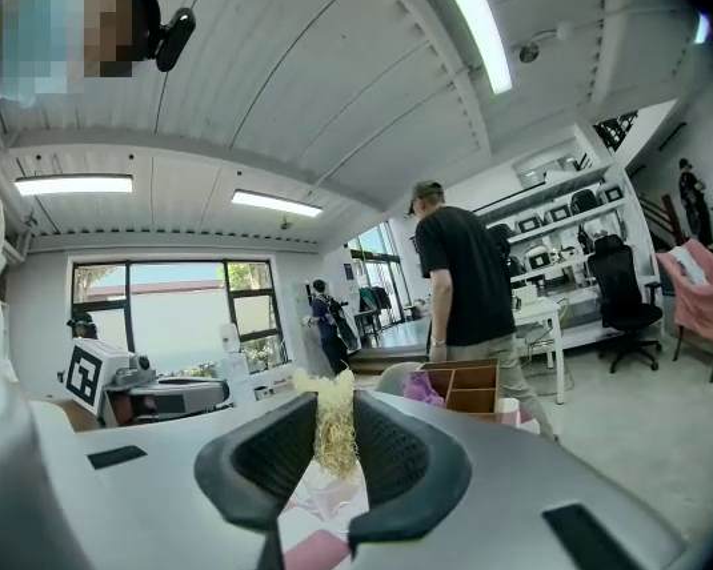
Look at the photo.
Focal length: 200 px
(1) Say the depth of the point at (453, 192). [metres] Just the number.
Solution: 7.05
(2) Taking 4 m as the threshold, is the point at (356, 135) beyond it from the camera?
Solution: No.
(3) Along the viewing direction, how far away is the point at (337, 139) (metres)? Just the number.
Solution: 1.95
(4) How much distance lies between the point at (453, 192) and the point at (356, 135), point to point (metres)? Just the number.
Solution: 6.58
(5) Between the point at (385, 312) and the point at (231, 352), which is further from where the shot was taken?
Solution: point at (385, 312)
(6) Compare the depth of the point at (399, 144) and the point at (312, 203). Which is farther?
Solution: point at (312, 203)
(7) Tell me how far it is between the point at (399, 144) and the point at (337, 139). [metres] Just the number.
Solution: 0.80
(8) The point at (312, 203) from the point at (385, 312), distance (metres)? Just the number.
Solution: 3.94
